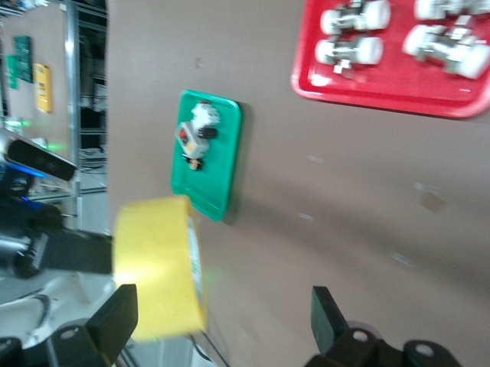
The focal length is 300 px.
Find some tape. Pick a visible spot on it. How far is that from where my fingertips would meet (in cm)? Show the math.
Where the fingertips would meet: pixel (227, 292), depth ≈ 16.4 cm
Tape: pixel (155, 251), depth ≈ 19.6 cm
Ahead = object depth - fingertip depth = 19.6 - 16.4 = 3.2 cm
Right of the fingertips ≈ -4.9 cm
Down from the fingertips ≈ -1.5 cm
Total distance = √(ahead² + right² + down²) = √(3.2² + (-4.9)² + (-1.5)²) = 6.0 cm
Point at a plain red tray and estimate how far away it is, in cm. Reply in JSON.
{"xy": [406, 84], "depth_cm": 47.6}
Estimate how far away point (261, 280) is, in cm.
76.4
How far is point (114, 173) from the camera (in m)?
1.393
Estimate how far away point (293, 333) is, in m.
0.706
